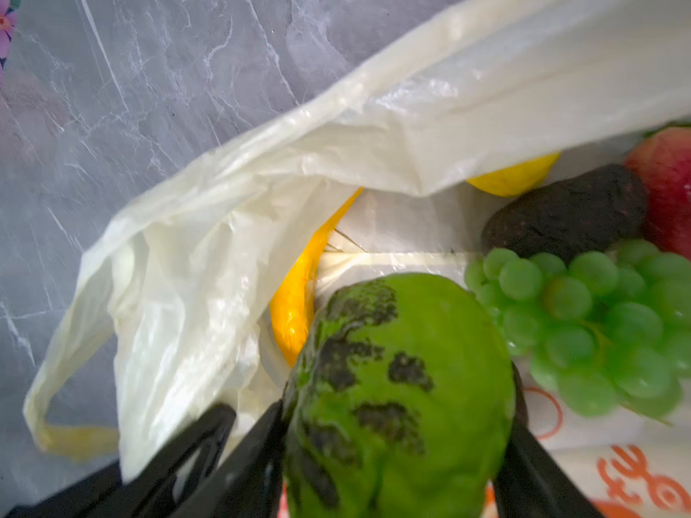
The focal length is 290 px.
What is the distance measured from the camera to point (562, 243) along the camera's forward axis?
13.9 centimetres

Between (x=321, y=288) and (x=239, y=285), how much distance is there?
0.345 ft

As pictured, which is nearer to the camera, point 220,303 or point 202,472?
point 220,303

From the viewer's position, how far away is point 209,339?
0.122 m

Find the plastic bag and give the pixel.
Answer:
(265, 179)

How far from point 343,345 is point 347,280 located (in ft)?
0.476

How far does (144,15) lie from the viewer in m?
0.266

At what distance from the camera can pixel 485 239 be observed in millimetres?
163

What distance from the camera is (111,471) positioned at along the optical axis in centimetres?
13.8

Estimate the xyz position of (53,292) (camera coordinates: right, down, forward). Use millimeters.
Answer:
(-261, 28, 297)

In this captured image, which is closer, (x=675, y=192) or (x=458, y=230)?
(x=675, y=192)

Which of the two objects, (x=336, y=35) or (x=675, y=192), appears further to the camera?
(x=336, y=35)

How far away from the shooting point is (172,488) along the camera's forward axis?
137mm

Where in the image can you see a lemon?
[511, 177]

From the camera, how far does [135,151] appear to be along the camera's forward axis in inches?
10.67

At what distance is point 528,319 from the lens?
0.119 meters

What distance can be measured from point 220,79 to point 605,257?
28.7 centimetres

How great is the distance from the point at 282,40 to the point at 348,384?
25.4 cm

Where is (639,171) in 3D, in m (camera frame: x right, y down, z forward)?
(0.161, -0.045, 0.140)
